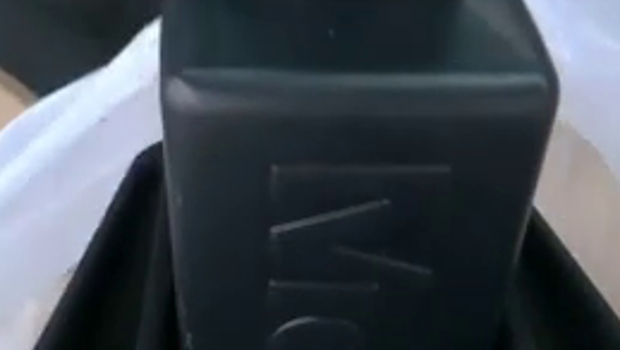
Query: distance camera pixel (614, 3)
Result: about 16.9 centimetres
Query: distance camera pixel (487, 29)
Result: about 7.0 centimetres
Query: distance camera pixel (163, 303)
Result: about 9.1 centimetres
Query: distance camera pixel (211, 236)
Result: about 7.3 centimetres
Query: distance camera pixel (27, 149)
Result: about 17.2 centimetres
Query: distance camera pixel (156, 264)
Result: about 9.6 centimetres
